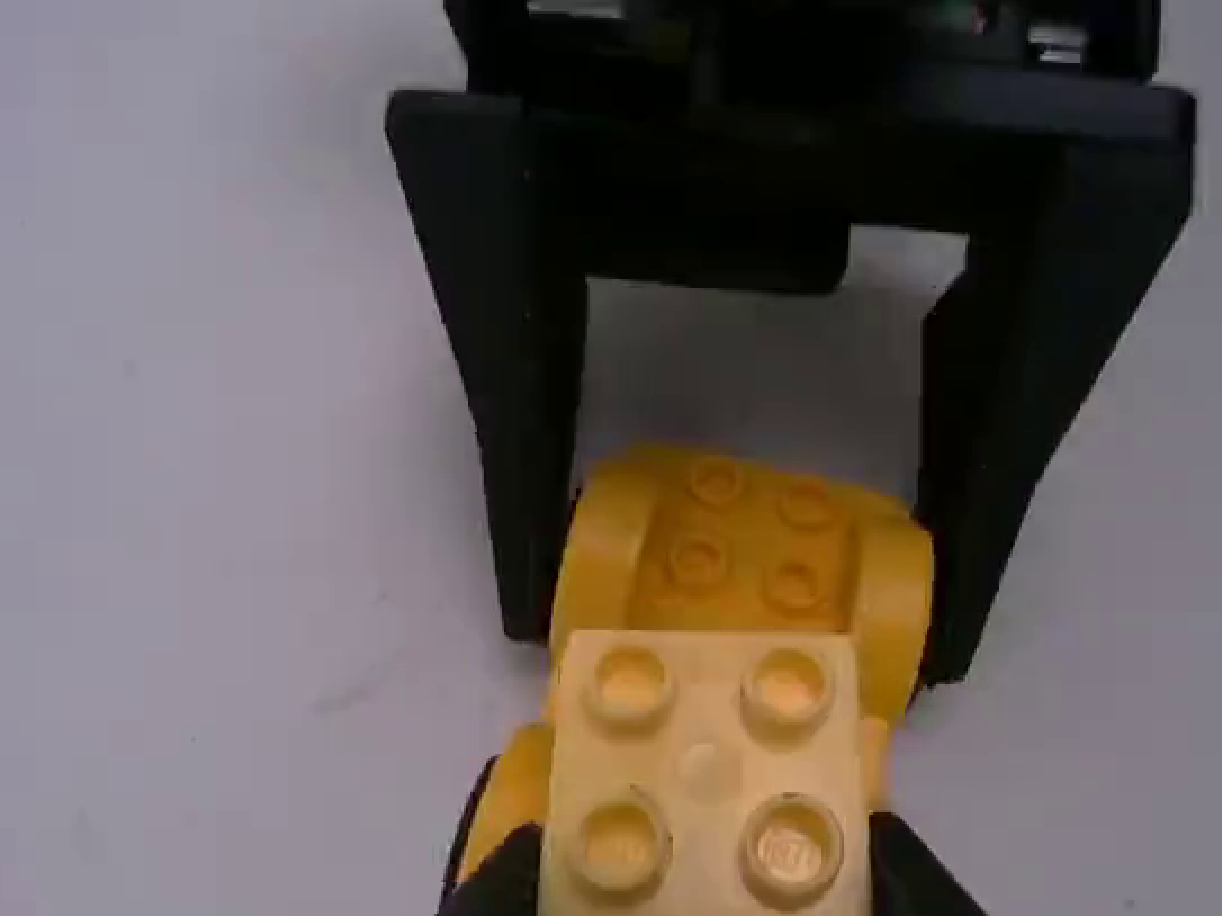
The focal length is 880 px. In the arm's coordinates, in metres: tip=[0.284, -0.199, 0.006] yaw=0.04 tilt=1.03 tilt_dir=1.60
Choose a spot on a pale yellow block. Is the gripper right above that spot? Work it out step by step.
Pale yellow block: at (707, 777)
Going straight down, the gripper lands at: (708, 867)
Error right in the picture ~ 0.000 m
Error up in the picture ~ 0.006 m
Picture right, in the arm's axes = (cos(yaw), sin(yaw)) = (cos(0.04), sin(0.04)) = (0.999, 0.040)
Picture up, in the arm's axes = (-sin(yaw), cos(yaw)) = (-0.040, 0.999)
Move = error right * picture right + error up * picture up = 0.000 * (0.999, 0.040) + 0.006 * (-0.040, 0.999) = (0.000, 0.006) m
Goal = tip + move = (0.284, -0.199) + (0.000, 0.006) = (0.284, -0.193) m
Distance to move = sqrt(0.000**2 + 0.006**2) = 0.006 m
Lined up (within 0.02 m)? 0.006 < 0.02, so yes
